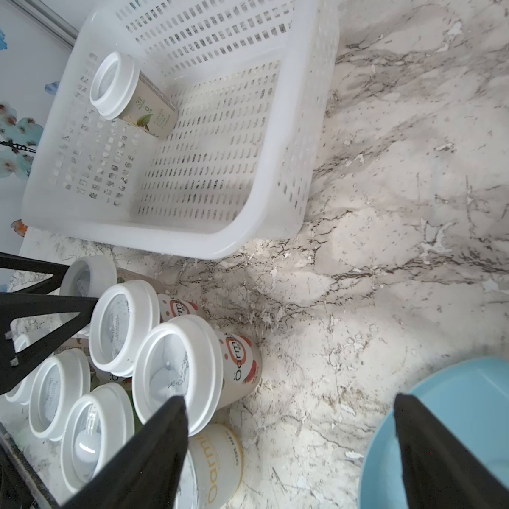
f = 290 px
Q1. If the camera pans right, will the yogurt jar at pixel [124, 96] drift toward the middle of the frame?
A1. no

Q2. If you kept only the pixel columns with index below width / 2, would the yogurt jar at pixel [124, 96] still be visible?
A2. yes

